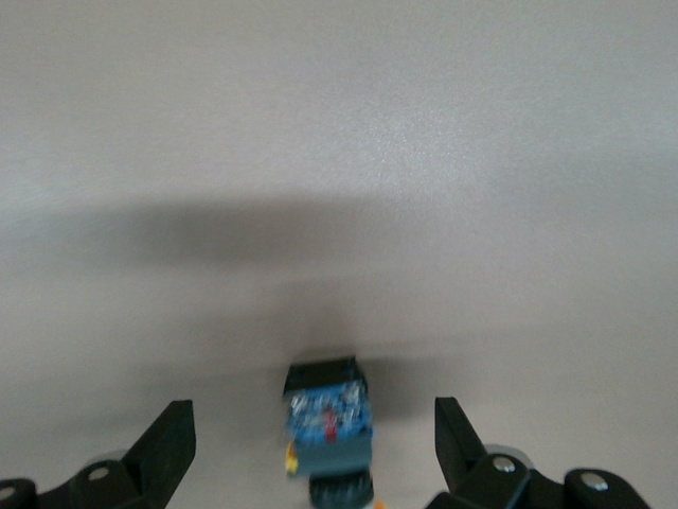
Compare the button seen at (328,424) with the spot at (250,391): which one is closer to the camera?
button seen at (328,424)
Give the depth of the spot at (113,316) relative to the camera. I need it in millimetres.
182
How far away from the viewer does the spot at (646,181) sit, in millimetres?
183
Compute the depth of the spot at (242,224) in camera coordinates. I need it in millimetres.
179
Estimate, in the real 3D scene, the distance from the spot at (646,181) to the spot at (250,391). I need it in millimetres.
204
